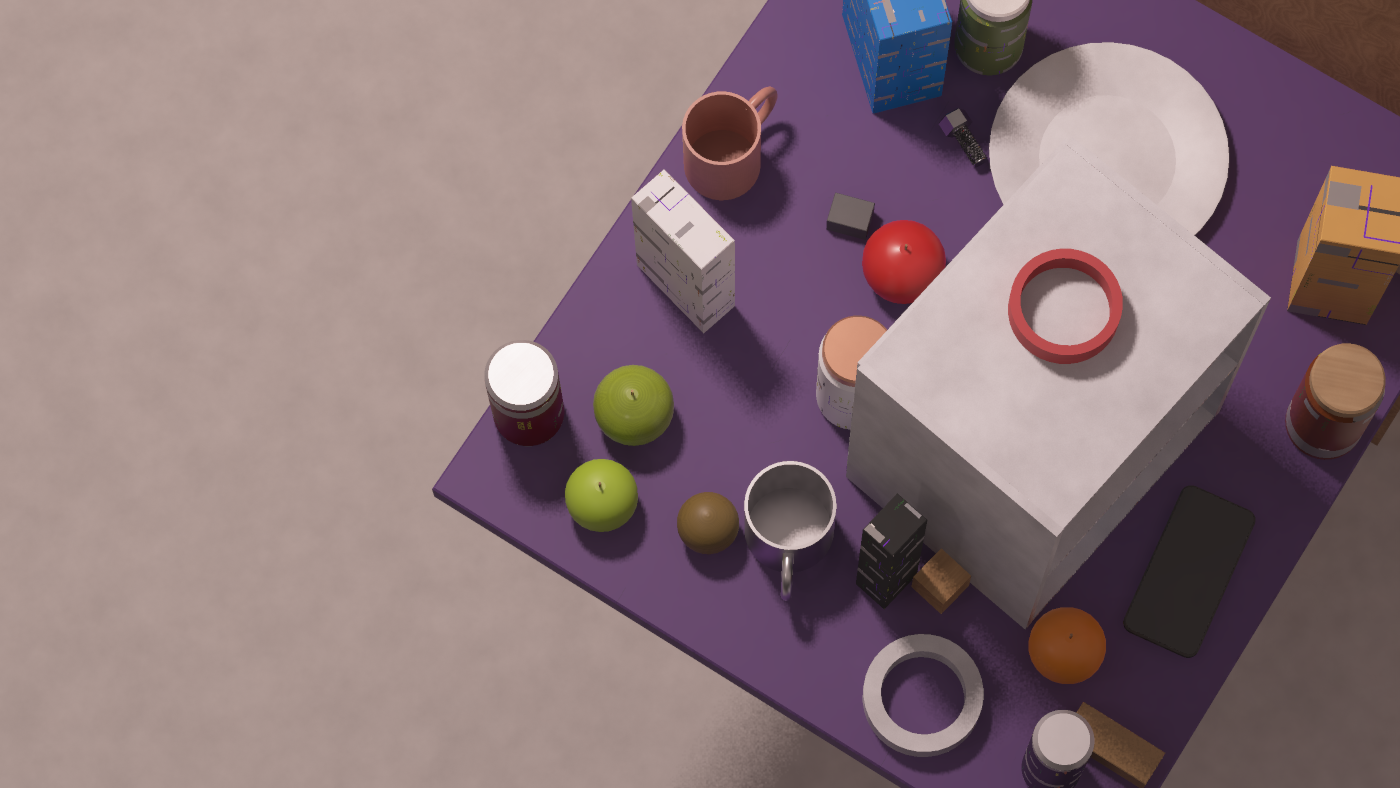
The distance separating the bolt at (x=963, y=135) and the jar at (x=1335, y=401) is roughly 45 centimeters.
The segment joining the box at (x=890, y=551) and the point at (x=974, y=578) has a length of 19 centimeters.
The distance between the lens and the bolt at (x=963, y=135) is 326 centimeters.
